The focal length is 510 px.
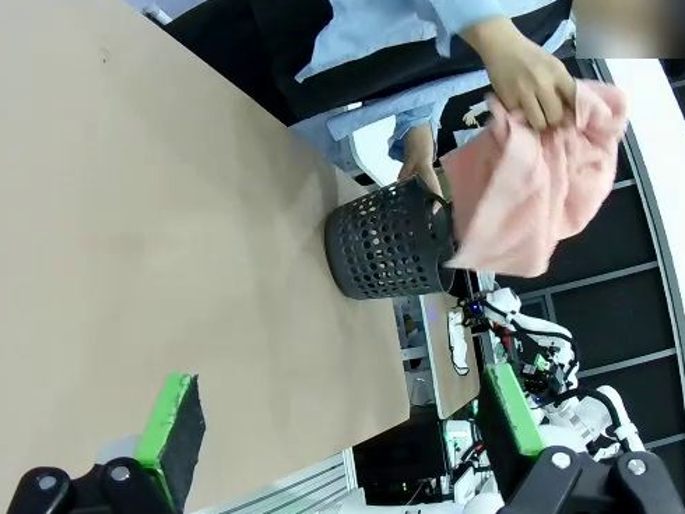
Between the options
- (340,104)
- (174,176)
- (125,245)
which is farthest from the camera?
(340,104)

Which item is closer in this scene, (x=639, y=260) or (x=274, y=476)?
(x=274, y=476)

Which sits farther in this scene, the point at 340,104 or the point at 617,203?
the point at 617,203

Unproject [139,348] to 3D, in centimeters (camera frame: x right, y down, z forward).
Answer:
(-20.0, 9.1, 46.8)

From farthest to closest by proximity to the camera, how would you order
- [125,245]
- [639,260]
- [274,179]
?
[639,260]
[274,179]
[125,245]

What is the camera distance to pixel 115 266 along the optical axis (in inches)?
18.27

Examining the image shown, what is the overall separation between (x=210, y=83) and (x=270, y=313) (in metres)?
0.350

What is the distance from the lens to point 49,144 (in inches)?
16.01

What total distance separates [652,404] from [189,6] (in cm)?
502.0

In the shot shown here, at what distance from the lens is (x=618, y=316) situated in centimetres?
448.6

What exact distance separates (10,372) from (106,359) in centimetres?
10.7

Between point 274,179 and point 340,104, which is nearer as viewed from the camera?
point 274,179

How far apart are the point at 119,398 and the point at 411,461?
1.829 meters

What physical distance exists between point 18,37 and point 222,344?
415mm

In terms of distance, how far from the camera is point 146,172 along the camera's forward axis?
20.98 inches

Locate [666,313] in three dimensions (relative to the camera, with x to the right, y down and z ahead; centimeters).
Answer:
(316.9, 57.9, 425.1)

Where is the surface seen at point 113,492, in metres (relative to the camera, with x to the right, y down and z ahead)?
(-0.048, 0.050, 0.091)

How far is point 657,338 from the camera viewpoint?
4.251m

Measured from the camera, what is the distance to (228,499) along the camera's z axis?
530mm

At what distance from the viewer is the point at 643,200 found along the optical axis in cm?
449.5

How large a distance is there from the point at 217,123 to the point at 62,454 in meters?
0.496

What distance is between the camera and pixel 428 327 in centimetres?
214.2

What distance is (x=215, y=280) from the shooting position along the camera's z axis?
24.37 inches
